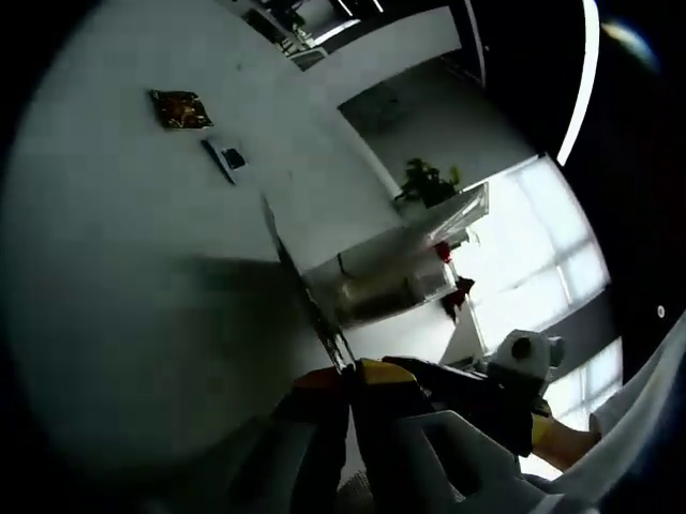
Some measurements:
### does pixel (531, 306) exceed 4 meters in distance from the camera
no

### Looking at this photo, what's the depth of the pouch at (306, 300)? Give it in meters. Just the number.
0.204

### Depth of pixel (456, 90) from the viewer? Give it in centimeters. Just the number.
240.5

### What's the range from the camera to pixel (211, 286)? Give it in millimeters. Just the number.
127

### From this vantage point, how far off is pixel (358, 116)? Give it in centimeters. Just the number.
301.2

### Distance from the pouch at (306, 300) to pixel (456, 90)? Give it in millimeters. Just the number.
3720

